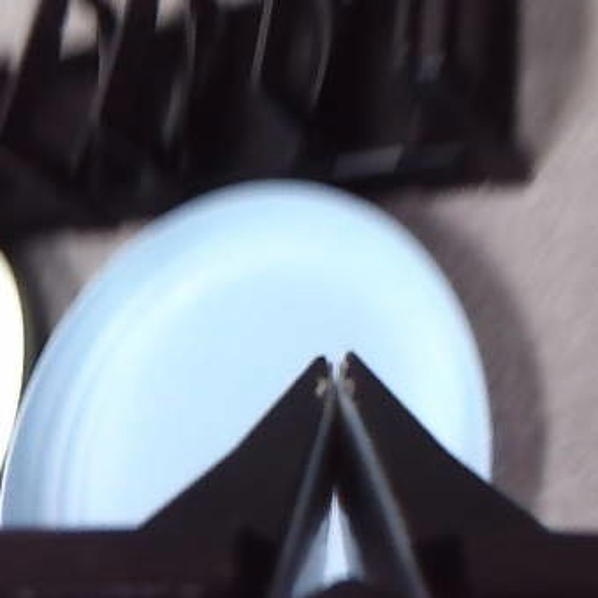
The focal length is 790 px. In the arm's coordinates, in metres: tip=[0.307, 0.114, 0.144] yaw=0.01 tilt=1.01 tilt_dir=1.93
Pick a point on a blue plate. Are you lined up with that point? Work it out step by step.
Blue plate: at (252, 347)
Where the gripper would land, going straight down: (550, 520)
Offset right in the image ≈ -0.103 m
Offset up in the image ≈ 0.069 m
Image right, in the arm's axes = (cos(yaw), sin(yaw)) = (cos(0.01), sin(0.01)) = (1.000, 0.010)
Image up, in the arm's axes = (-sin(yaw), cos(yaw)) = (-0.010, 1.000)
Move = offset right × image right + offset up × image up = -0.103 × (1.000, 0.010) + 0.069 × (-0.010, 1.000) = (-0.104, 0.068) m
New position = tip + move = (0.307, 0.114) + (-0.104, 0.068) = (0.203, 0.182) m
Length of the move = √((-0.104)² + 0.068²) = 0.124 m
Lined up (within 0.02 m)? 0.124 ≥ 0.02, so no
